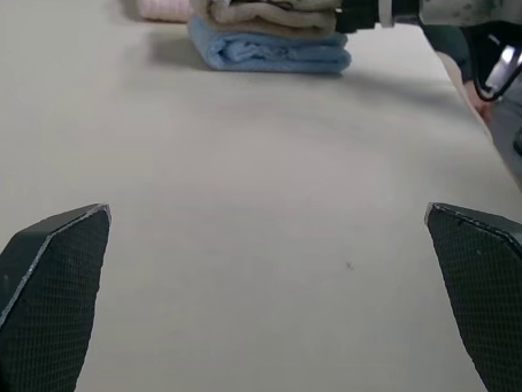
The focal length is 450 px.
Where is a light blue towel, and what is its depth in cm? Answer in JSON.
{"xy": [224, 51], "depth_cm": 44.5}
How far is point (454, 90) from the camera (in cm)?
45.6
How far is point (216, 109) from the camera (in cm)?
36.4
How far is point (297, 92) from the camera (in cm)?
41.2
